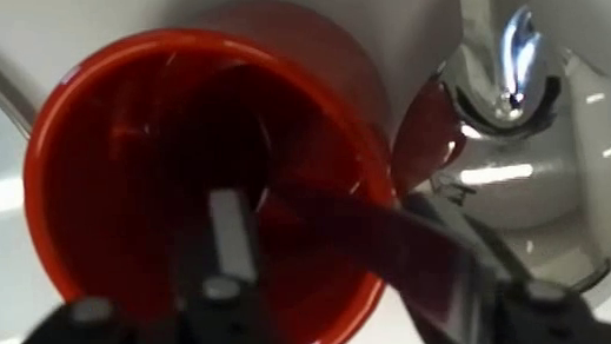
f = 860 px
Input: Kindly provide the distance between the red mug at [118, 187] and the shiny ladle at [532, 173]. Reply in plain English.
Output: I'd say 120 mm.
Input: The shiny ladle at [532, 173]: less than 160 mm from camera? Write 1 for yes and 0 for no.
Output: 0
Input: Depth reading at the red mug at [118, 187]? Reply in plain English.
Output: I'd estimate 244 mm.
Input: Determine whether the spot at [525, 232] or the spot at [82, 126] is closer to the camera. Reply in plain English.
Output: It looks like the spot at [82, 126] is nearer.
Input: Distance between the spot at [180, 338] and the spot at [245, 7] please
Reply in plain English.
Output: The distance is about 157 mm.
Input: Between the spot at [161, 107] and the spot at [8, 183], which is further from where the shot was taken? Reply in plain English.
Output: The spot at [8, 183].
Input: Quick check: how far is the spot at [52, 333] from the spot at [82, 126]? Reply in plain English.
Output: Just about 115 mm.
